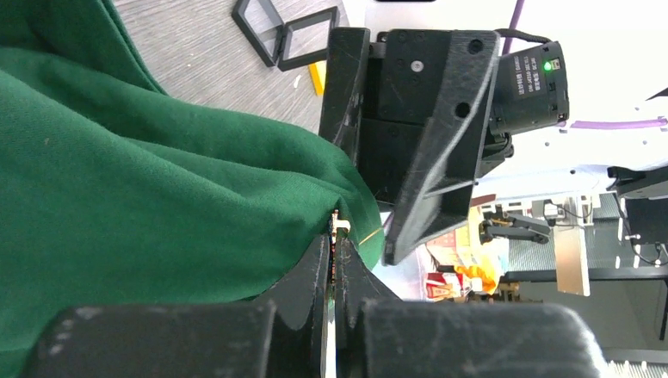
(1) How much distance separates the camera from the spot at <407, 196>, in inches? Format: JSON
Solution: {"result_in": 6.4}
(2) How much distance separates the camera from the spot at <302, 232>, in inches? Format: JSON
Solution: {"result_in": 5.9}
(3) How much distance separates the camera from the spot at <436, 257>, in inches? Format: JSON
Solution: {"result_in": 41.3}
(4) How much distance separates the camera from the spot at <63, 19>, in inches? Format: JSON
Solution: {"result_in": 7.7}
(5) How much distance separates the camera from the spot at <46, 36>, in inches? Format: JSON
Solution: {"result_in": 7.8}
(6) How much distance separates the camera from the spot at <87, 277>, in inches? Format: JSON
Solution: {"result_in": 5.4}
